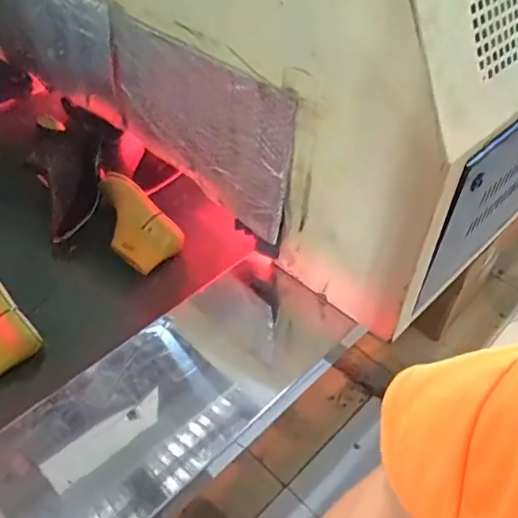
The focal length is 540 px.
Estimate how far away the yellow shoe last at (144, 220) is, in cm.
98.1
